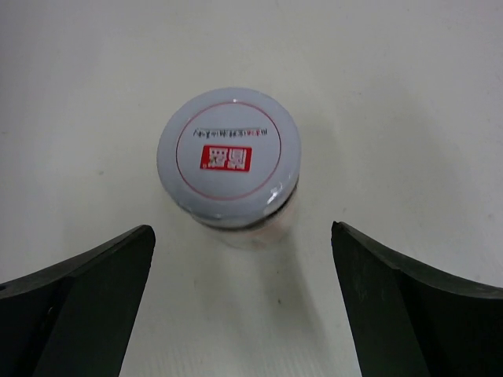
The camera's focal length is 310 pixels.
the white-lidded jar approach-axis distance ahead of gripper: 1.3 cm
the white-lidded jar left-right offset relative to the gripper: 0.4 cm left
